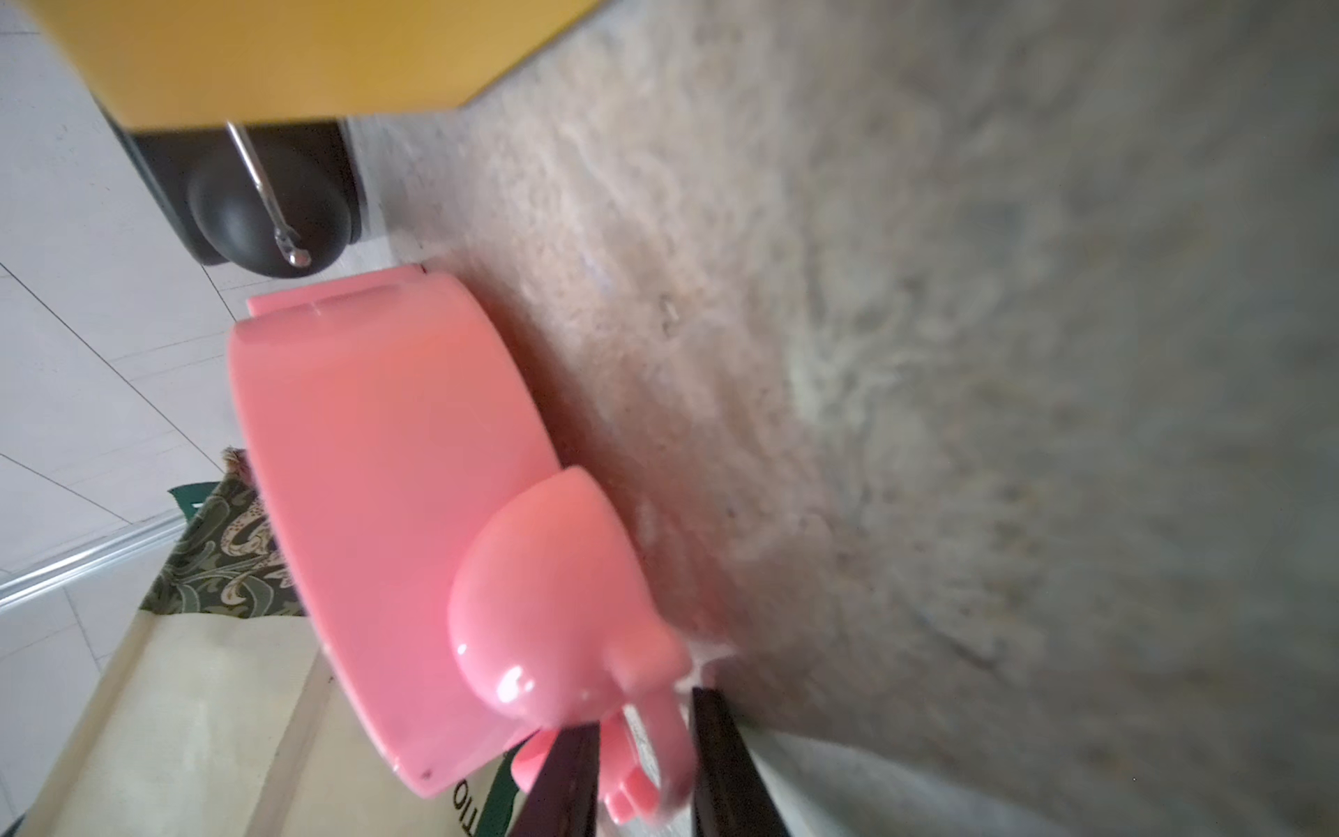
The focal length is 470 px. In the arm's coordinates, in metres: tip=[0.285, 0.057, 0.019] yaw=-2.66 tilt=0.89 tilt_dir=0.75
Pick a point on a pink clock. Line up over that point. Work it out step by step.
Pink clock: at (392, 471)
Spot straight below the gripper: (653, 708)
Error right in the picture ≈ -0.036 m
Error up in the picture ≈ 0.049 m
Picture right, in the arm's axes = (cos(yaw), sin(yaw)) = (cos(-2.66), sin(-2.66)) = (-0.886, -0.463)
Picture up, in the arm's axes = (-sin(yaw), cos(yaw)) = (0.463, -0.886)
Move = error right * picture right + error up * picture up = -0.036 * (-0.886, -0.463) + 0.049 * (0.463, -0.886) = (0.055, -0.027) m
Goal = tip + move = (0.285, 0.057) + (0.055, -0.027) = (0.340, 0.030) m
Length of the move = sqrt(0.055^2 + (-0.027)^2) = 0.061 m
Already lined up (within 0.02 m)? 0.061 >= 0.02, so no
